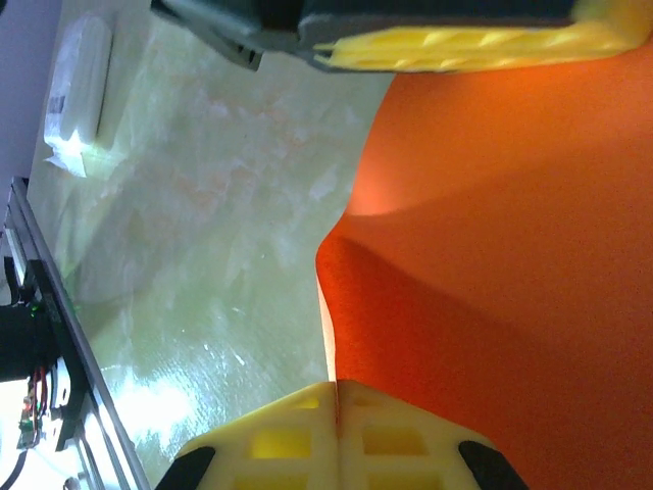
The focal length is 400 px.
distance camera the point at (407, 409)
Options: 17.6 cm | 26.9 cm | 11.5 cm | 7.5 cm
7.5 cm
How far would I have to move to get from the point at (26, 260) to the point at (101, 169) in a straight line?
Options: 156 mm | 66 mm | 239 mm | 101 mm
239 mm
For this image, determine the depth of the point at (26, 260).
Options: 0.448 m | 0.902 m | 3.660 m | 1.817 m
0.448 m
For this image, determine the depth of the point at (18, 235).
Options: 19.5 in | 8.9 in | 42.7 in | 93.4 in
19.5 in
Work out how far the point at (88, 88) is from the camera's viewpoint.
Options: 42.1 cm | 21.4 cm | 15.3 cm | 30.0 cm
30.0 cm
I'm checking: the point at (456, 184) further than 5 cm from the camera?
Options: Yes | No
Yes
